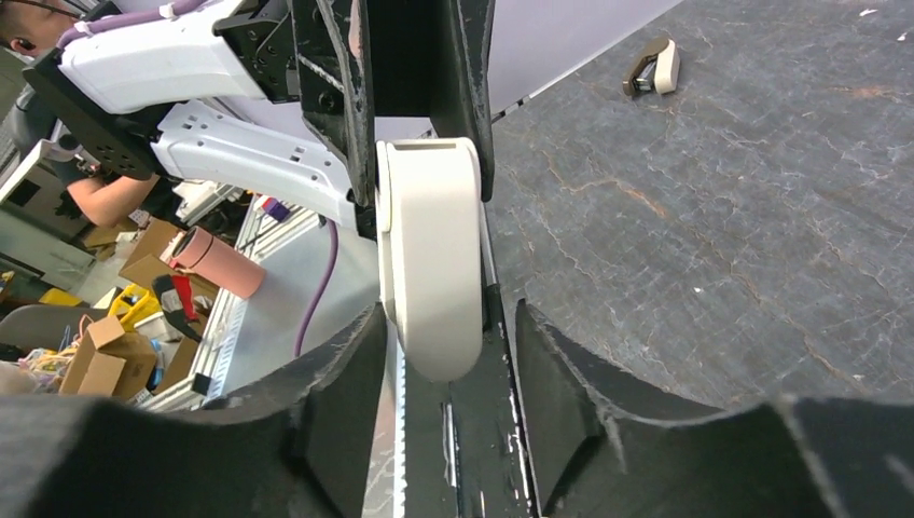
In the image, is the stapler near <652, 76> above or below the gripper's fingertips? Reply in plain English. The stapler near <652, 76> appears above the gripper's fingertips in the image.
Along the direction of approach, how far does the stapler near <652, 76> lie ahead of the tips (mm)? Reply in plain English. Only counting the approach direction, the stapler near <652, 76> is forward of the fingertip plane by 371 millimeters.
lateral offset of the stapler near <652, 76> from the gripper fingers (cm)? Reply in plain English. The left-right offset of the stapler near <652, 76> with respect to the end effector is 20.7 centimeters to the right.
